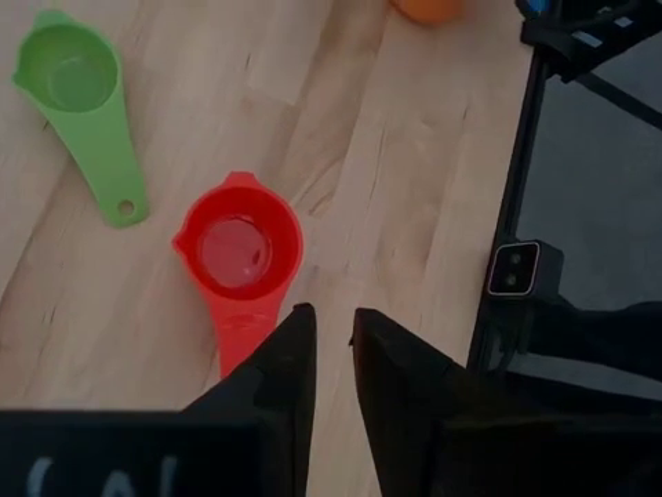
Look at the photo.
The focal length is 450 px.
pixel column 539, row 142 camera range:
1.65 m.
pixel column 363, row 465 depth (from camera):
0.33 m.
estimated depth of pixel column 106, row 105:
0.28 m.
pixel column 614, row 119 camera range:
1.80 m.
camera range to pixel column 461, row 285:
0.38 m.
real distance pixel column 461, row 285 to pixel column 614, row 119:
1.81 m.
